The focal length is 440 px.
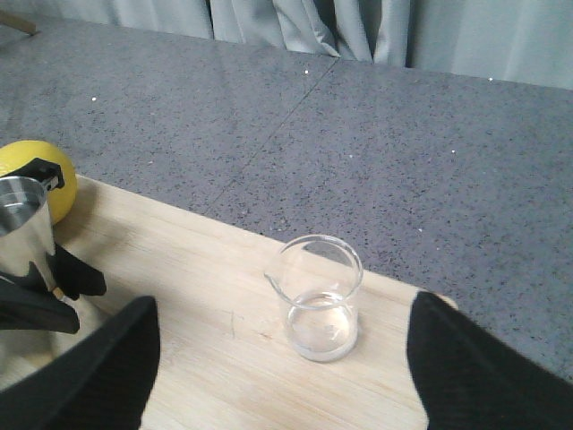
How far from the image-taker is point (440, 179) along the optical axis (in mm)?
391

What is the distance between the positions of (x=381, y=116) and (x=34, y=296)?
14.37 inches

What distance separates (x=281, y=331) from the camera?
0.274 metres

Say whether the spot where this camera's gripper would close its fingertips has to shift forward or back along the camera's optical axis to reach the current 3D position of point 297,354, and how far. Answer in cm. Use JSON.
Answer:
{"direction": "forward", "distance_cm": 14.5}

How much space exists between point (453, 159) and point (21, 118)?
49.5 centimetres

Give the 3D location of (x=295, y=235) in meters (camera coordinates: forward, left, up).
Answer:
(0.357, -0.005, -0.024)

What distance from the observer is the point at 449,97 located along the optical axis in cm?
48.5

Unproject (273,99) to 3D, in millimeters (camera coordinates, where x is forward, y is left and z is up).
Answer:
(515, 19, 124)

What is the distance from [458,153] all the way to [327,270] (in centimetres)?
21.6

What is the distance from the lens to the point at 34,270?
0.223m

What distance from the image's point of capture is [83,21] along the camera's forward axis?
76.0 centimetres

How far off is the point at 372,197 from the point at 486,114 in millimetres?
175

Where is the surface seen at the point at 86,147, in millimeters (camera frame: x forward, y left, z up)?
(476, 219, 63)

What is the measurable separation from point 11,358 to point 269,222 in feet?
0.659

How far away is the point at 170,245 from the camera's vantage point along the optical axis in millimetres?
335

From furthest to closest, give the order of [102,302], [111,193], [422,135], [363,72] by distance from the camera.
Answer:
[363,72] → [422,135] → [111,193] → [102,302]

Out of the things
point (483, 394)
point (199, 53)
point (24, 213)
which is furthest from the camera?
point (199, 53)

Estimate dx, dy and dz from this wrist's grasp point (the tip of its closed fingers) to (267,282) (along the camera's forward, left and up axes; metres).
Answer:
(0.186, 0.016, -0.022)

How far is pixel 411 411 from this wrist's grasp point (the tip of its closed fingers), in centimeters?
15.3

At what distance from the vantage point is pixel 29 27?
0.719 meters

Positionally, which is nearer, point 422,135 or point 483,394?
point 483,394

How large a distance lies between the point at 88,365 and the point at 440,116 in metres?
0.446

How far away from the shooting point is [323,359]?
0.258 meters

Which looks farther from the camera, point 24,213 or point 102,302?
point 102,302

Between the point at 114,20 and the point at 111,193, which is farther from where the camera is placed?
the point at 114,20

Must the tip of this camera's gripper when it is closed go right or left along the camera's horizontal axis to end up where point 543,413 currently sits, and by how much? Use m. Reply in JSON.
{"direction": "right", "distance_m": 0.036}

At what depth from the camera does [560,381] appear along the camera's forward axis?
0.074m
